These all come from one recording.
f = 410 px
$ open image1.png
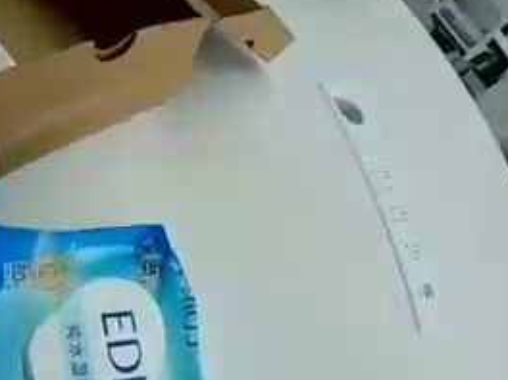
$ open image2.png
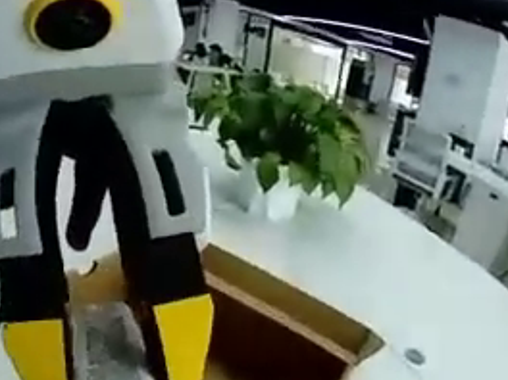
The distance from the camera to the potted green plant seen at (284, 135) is 0.770 metres.
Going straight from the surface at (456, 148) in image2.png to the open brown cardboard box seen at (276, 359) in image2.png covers 4.276 metres.
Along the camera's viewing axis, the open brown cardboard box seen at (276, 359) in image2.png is 0.401 metres out.
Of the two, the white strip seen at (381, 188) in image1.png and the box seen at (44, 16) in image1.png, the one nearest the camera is the box.
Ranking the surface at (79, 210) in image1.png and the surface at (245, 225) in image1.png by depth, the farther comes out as the surface at (245, 225) in image1.png.
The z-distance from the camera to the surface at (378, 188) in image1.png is 0.416 metres.
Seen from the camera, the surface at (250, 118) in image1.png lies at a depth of 0.362 metres.
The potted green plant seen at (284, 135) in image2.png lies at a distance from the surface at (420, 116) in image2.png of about 5.271 metres.
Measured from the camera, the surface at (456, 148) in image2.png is 4.003 metres away.
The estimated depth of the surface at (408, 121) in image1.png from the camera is 0.548 metres.
